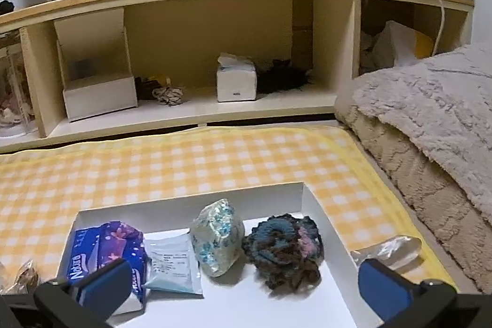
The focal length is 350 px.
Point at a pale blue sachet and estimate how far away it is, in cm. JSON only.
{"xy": [172, 267], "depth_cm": 39.7}
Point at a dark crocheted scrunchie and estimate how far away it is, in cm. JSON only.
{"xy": [283, 255], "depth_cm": 35.8}
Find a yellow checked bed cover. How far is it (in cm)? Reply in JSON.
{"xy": [52, 186], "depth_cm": 55.4}
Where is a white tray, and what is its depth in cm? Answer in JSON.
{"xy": [306, 199], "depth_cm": 47.0}
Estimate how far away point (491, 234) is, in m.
0.350
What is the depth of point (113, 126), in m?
0.706
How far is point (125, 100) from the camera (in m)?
0.776
